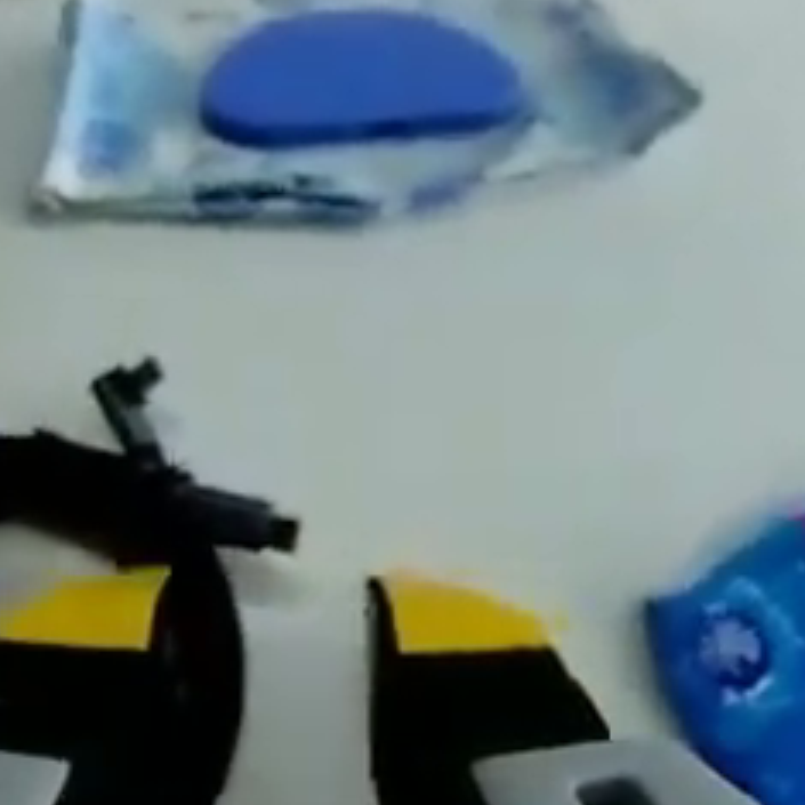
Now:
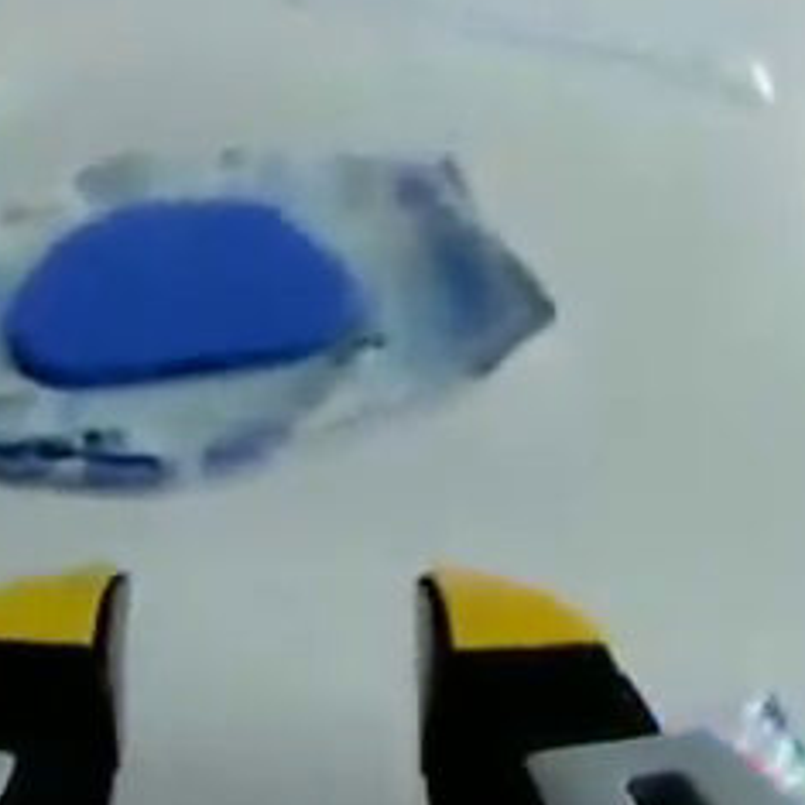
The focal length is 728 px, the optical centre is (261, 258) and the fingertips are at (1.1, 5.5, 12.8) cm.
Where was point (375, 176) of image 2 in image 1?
[524, 2]
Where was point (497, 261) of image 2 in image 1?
[644, 65]
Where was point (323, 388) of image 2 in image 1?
[506, 148]
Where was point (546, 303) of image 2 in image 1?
[693, 93]
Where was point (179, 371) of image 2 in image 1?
[373, 134]
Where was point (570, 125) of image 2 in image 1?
out of view
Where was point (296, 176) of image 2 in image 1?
out of view
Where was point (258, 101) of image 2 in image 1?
out of view
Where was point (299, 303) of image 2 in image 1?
[475, 85]
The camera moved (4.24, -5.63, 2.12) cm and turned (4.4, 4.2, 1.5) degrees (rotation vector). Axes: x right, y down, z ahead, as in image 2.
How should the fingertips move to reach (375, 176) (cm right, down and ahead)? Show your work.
Same point in image 1: (524, 2)
Lens distortion: too large to triangulate
Depth by eye ≈ 26.9 cm
Right of the camera = (x - centre x) × depth / focal length = (375 - 261) × 26.9 / 728 = 4.2 cm
Down from the camera = (y - centre y) × depth / focal length = (176 - 258) × 26.9 / 728 = -3.0 cm
Offset = (right, down, depth) - fingertips = (4.2, -3.0, 26.9) - (1.1, 5.5, 12.8) = (3.1, -8.5, 14.1) cm
Is that point where the fingertips would close? no
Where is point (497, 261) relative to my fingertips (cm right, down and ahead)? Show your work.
Same point in image 1: (644, 65)
Lens distortion: too large to triangulate
Depth by eye ≈ 22.1 cm
Right of the camera ≈ 7.4 cm
Down from the camera ≈ 0.1 cm
Offset = (right, down, depth) - fingertips = (7.4, 0.1, 22.1) - (1.1, 5.5, 12.8) = (6.3, -5.4, 9.3) cm
Is that point where the fingertips would close? no
